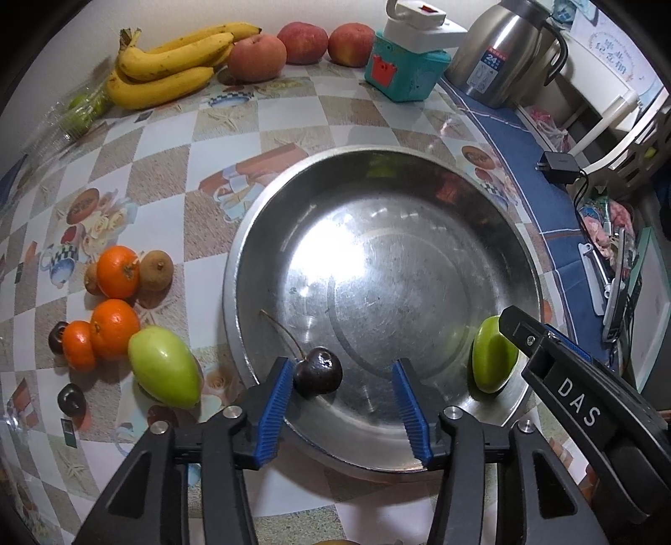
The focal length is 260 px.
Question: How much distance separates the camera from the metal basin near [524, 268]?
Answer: approximately 17.9 centimeters

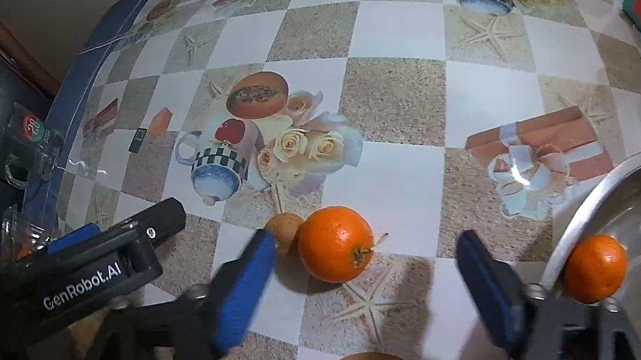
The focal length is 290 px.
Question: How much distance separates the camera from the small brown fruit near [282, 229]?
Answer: approximately 13.6 centimeters

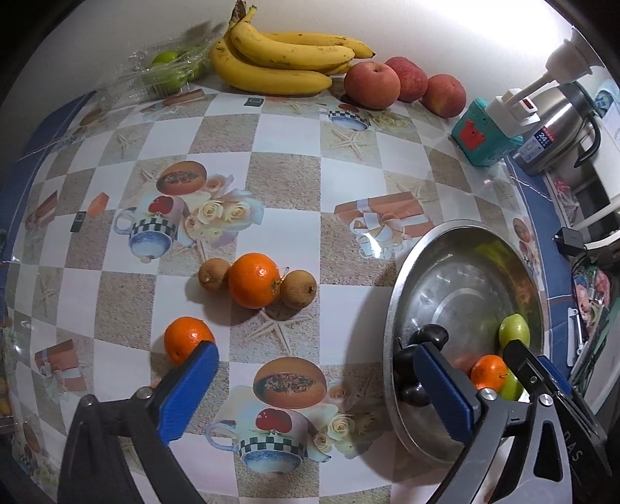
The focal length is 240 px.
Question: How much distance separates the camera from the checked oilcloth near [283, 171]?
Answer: approximately 20.1 centimeters

